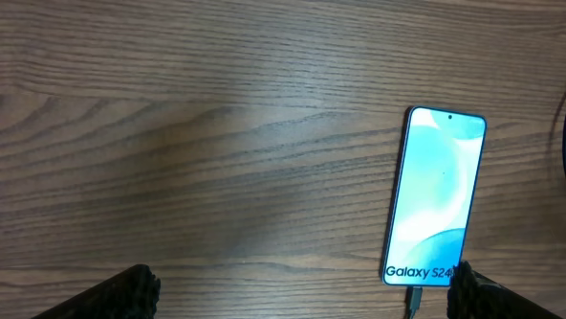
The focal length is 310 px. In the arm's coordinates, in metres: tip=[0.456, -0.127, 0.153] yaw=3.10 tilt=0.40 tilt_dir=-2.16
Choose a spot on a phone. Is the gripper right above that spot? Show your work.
Phone: pixel (443, 140)
Spot straight below the gripper: (263, 191)
Error right in the image ≈ 0.152 m
Error up in the image ≈ 0.042 m
Image right, in the arm's axes = (cos(yaw), sin(yaw)) = (cos(3.10), sin(3.10)) = (-0.999, 0.042)
Image up, in the arm's axes = (-sin(yaw), cos(yaw)) = (-0.042, -0.999)
Move = error right × image right + error up × image up = 0.152 × (-0.999, 0.042) + 0.042 × (-0.042, -0.999) = (-0.154, -0.036) m
Goal = tip + move = (0.456, -0.127) + (-0.154, -0.036) = (0.302, -0.163) m
Distance to move = √((-0.154)² + (-0.036)²) = 0.158 m
Lined up (within 0.02 m)? 0.158 ≥ 0.02, so no
